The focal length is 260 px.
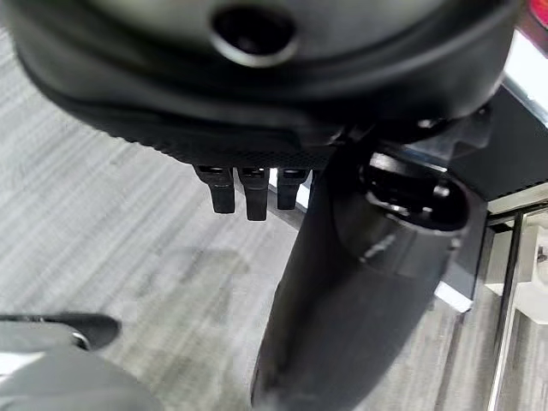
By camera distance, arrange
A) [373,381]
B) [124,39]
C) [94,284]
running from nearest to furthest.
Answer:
[124,39], [373,381], [94,284]

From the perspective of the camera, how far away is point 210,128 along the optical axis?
0.062 meters

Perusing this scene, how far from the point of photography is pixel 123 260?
1.871 feet

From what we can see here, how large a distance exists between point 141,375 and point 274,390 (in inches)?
23.57

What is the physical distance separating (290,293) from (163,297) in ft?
1.940

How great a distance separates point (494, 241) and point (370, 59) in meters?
1.089

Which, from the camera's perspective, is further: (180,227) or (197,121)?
(180,227)

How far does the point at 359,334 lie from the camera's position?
67 mm

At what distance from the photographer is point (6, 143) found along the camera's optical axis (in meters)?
0.554

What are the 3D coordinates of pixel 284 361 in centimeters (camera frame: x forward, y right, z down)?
(8.0, 0.0, 4.5)

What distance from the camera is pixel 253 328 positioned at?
61.9 cm

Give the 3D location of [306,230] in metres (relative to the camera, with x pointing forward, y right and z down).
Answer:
(0.074, 0.006, 0.004)

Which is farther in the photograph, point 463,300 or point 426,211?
point 463,300

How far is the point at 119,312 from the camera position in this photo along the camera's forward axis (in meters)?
0.545

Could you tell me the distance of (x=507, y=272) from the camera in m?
0.693

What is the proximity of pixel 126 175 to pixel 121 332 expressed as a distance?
0.347m

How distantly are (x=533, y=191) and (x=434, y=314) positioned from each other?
43.2 cm

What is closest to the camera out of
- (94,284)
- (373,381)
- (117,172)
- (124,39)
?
(124,39)

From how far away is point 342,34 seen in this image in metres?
0.043

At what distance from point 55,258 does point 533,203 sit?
1190mm

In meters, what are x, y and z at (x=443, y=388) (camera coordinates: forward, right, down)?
(0.734, 0.444, 0.489)

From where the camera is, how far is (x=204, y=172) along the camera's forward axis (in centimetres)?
11.6
